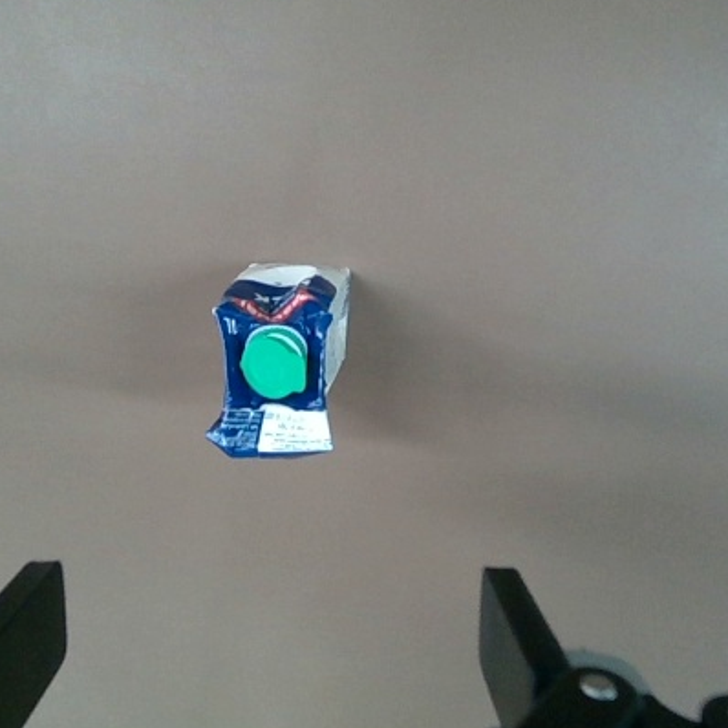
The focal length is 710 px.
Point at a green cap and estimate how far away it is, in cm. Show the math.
Position in the image: (275, 350)
Edge pixels: (273, 326), (273, 399)
Span in pixels = 399 - 326 = 73 px
True span ≈ 3.5 cm
Depth = focal length * true span / span in pixels = 710 * 3.5 / 73 = 34.0 cm
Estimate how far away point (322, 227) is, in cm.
52.0
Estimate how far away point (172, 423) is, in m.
0.56
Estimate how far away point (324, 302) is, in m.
0.37
